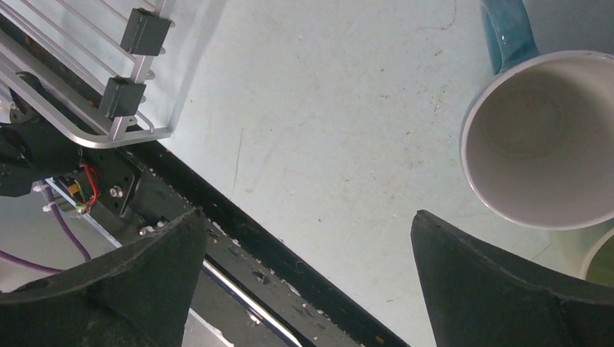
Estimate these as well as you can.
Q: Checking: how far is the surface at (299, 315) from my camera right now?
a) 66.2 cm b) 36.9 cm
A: b)
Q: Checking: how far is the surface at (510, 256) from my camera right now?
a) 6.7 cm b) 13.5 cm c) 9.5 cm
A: c)
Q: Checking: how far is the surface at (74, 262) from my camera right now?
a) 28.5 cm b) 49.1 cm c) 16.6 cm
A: b)
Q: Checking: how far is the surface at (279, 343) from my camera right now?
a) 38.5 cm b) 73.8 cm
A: a)
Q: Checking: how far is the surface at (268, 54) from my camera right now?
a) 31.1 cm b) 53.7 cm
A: a)
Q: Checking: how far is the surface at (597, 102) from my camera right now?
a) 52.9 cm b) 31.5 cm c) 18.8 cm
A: c)
